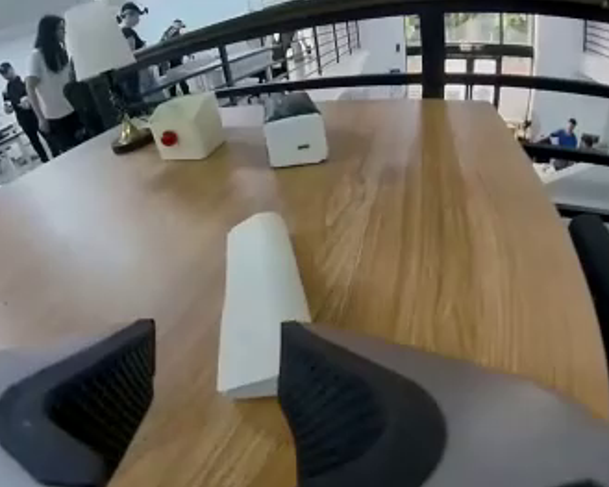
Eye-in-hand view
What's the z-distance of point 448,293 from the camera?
232 mm.
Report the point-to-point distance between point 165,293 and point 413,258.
It comes to 230 mm.
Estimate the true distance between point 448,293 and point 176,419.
218 mm
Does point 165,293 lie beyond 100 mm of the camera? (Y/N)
Y
